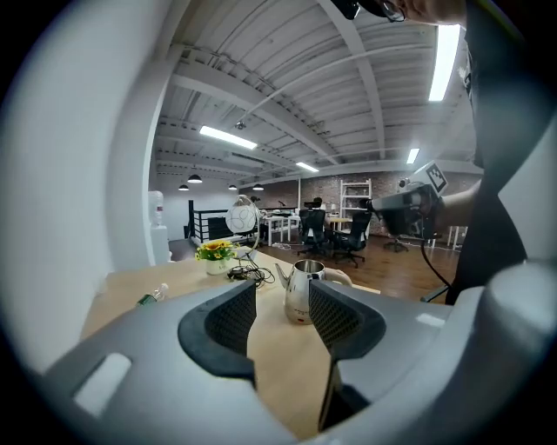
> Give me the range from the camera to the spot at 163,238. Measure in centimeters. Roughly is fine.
134 cm
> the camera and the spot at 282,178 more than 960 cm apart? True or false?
false
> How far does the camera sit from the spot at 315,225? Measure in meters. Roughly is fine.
2.48 m
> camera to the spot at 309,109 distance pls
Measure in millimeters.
2073 mm
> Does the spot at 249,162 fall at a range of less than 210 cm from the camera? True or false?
false
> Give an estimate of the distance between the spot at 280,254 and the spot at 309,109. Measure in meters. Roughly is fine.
3.09 m
